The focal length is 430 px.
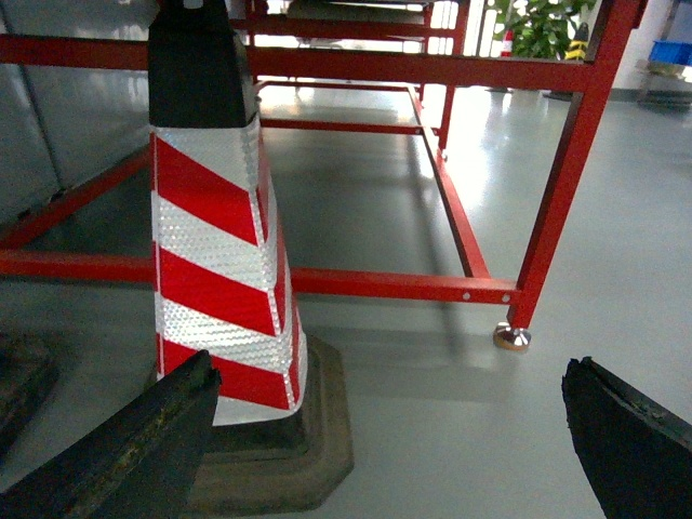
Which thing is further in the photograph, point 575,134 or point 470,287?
point 470,287

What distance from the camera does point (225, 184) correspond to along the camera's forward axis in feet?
1.593

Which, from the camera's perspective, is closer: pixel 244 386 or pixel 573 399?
pixel 573 399

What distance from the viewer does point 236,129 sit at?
1.527 feet

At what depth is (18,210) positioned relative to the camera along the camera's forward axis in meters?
1.163

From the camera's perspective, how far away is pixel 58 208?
112.8 centimetres

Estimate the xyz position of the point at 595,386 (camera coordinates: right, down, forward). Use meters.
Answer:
(0.050, 0.025, 0.089)

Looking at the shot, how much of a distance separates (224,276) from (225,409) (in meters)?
0.209

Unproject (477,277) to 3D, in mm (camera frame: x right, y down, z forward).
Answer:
(259, 19, 907)

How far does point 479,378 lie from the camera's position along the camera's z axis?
858 millimetres

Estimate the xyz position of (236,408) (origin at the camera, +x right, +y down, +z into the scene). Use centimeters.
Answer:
(-16.8, 20.1, 61.7)

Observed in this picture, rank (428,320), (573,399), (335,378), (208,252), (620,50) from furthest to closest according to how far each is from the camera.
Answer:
1. (428,320)
2. (335,378)
3. (620,50)
4. (208,252)
5. (573,399)

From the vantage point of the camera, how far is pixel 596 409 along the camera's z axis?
0.089 metres

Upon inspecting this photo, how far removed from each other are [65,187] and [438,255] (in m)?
1.158

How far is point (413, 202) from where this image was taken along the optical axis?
1.583 meters

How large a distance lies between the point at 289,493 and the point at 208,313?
29.1 centimetres

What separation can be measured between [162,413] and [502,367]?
895mm

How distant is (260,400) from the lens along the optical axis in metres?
0.618

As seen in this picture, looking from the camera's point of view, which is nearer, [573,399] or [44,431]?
[573,399]

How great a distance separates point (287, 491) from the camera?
621 mm

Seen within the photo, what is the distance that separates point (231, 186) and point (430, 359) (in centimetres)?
57.8

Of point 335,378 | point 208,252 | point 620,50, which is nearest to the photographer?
point 208,252

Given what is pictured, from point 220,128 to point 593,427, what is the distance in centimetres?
45.9
